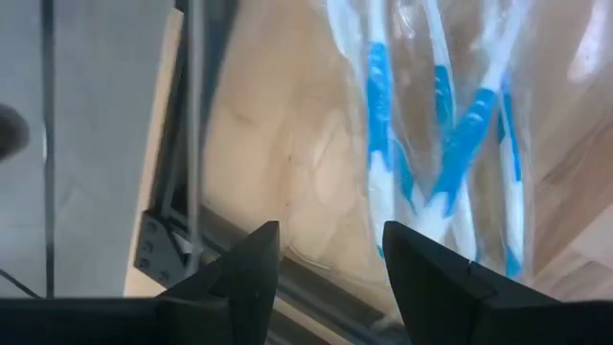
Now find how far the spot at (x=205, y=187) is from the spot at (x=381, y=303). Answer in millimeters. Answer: 151mm.
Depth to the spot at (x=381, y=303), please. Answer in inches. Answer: 8.3in.
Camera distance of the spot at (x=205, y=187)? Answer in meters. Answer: 0.232m.
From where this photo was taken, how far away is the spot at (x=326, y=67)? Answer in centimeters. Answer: 17.3cm.
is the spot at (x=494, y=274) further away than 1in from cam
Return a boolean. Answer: True
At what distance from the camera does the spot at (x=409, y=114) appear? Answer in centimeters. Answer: 16.5cm.
